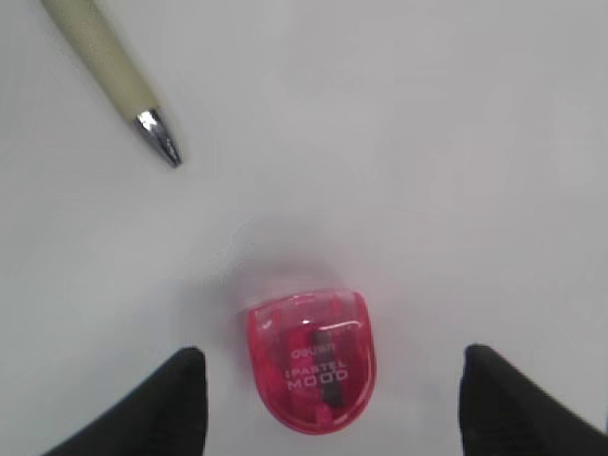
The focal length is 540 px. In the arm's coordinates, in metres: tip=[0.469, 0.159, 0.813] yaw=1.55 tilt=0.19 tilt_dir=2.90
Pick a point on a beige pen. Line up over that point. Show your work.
Beige pen: at (80, 19)
Going straight down, the gripper lands at: (328, 336)
Offset right in the image ≈ -0.065 m
Offset up in the image ≈ 0.085 m
Image right, in the arm's axes = (cos(yaw), sin(yaw)) = (cos(1.55), sin(1.55)) = (0.021, 1.000)
Image up, in the arm's axes = (-sin(yaw), cos(yaw)) = (-1.000, 0.021)
Move = offset right × image right + offset up × image up = -0.065 × (0.021, 1.000) + 0.085 × (-1.000, 0.021) = (-0.086, -0.063) m
Goal = tip + move = (0.469, 0.159) + (-0.086, -0.063) = (0.383, 0.096) m
Distance to move = √((-0.086)² + (-0.063)²) = 0.107 m
Lined up to begin with (within 0.02 m)? 0.107 ≥ 0.02, so no
